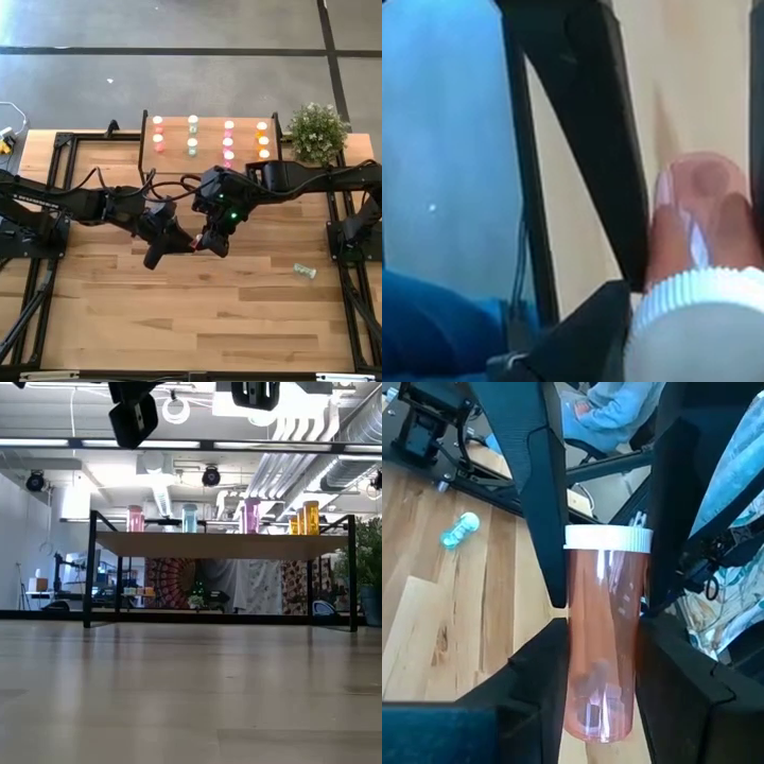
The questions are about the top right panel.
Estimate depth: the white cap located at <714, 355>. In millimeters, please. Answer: Around 84 mm.
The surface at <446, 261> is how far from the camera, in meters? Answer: Around 1.803 m.
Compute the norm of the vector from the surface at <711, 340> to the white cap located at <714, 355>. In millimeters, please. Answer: Around 2 mm.
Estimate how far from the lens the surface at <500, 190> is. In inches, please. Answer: Around 66.6 in.
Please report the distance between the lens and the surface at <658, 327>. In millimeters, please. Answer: Around 84 mm.
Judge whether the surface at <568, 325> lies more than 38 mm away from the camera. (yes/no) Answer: Yes.
